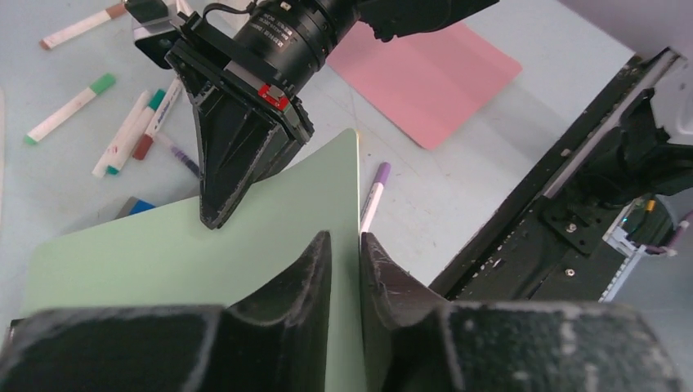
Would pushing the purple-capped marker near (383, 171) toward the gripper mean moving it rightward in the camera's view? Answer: no
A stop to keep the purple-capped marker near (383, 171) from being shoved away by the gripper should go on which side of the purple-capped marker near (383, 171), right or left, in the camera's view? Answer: right
